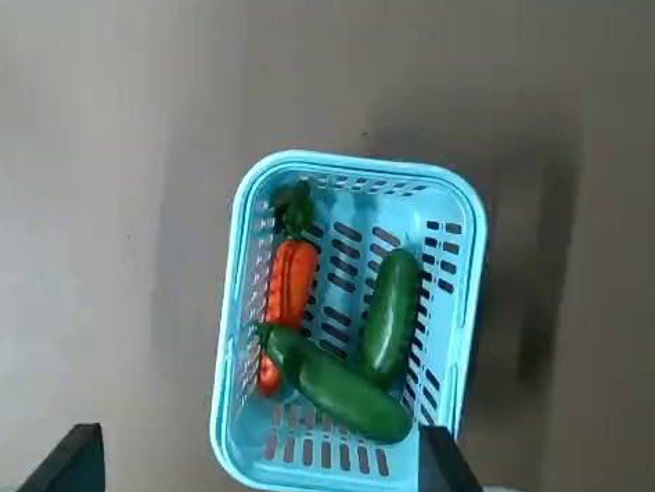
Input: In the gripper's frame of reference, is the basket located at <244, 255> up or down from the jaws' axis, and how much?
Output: up by 1.2cm
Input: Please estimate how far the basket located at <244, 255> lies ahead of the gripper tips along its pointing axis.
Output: 27.8cm
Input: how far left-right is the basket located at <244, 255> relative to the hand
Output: left by 3.2cm
